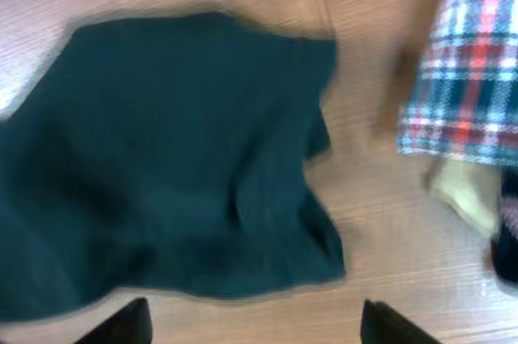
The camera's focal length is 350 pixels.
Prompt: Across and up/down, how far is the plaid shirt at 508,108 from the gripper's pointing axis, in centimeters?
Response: The gripper should go 10.9 centimeters right and 4.0 centimeters up.

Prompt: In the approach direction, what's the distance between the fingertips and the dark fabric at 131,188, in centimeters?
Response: Close to 12.5 centimeters.

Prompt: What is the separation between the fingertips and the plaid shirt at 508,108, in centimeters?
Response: 14.4 centimeters from the fingertips.

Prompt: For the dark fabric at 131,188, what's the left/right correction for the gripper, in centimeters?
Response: 8.4 centimeters left or so.

